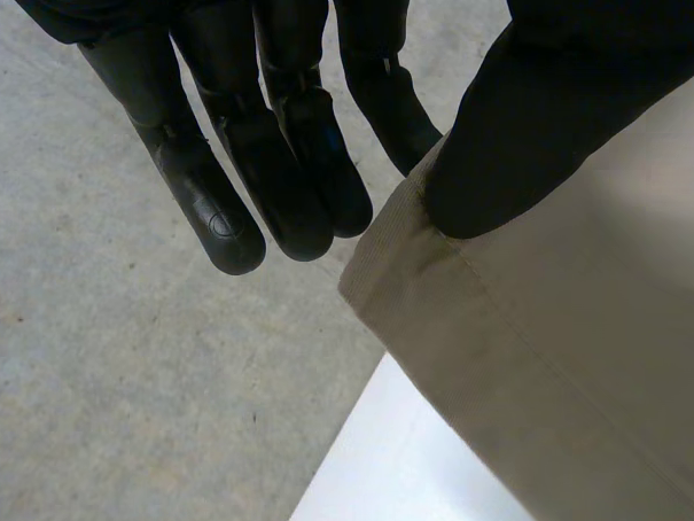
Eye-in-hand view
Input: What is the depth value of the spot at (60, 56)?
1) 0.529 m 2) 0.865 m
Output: 1) 0.529 m
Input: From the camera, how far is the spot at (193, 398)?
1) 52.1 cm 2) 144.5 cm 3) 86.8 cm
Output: 1) 52.1 cm
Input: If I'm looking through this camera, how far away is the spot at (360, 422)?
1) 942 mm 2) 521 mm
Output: 2) 521 mm
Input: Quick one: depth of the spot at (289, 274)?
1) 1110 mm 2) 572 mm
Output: 2) 572 mm
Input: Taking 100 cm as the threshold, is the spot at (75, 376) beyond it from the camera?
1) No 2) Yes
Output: 1) No
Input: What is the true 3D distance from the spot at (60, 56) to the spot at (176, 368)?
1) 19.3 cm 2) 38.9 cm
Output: 2) 38.9 cm
